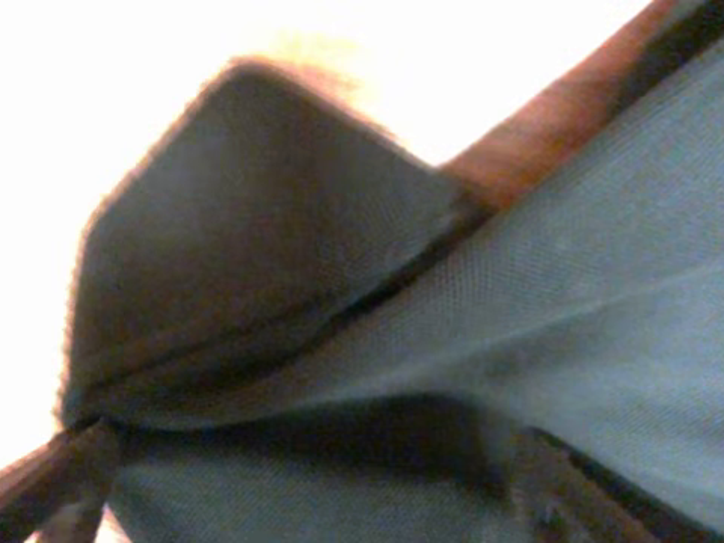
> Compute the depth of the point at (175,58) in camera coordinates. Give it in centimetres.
12 cm.
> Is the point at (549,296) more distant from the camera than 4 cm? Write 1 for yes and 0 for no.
1
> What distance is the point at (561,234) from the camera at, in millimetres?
105 mm.
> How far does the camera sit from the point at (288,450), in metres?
0.11 m.
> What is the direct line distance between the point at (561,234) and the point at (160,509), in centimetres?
11 cm.
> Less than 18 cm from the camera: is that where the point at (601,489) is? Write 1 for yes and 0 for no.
1
